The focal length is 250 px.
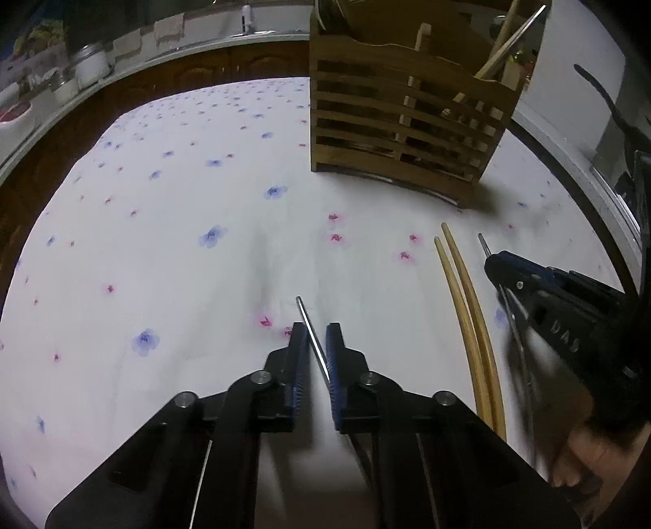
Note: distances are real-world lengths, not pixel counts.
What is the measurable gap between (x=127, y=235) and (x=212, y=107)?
0.823ft

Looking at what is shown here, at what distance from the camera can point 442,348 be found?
123mm

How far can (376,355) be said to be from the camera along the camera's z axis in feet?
0.397

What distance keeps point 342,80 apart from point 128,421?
244 mm

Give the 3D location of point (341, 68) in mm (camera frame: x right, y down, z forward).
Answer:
(18, -130, 126)

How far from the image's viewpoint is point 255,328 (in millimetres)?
126

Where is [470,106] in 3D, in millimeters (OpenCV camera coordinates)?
(106, -109, 118)

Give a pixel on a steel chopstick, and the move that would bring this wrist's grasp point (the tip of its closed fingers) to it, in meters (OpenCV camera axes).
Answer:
(313,337), offset (0.000, 0.001, -0.005)

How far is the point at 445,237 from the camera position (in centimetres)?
16.7

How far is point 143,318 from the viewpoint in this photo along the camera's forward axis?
12.4cm

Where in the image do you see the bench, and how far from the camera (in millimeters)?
[171, 252], 150 millimeters

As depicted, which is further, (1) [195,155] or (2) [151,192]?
(1) [195,155]

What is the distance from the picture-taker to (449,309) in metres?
0.136

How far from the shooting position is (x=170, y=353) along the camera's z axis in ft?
0.375

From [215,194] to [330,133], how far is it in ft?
0.332

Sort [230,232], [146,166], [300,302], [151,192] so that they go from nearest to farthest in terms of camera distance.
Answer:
[300,302] < [230,232] < [151,192] < [146,166]

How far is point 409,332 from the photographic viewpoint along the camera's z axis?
128mm

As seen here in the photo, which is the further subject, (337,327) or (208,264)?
(208,264)

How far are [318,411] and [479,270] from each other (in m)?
0.143
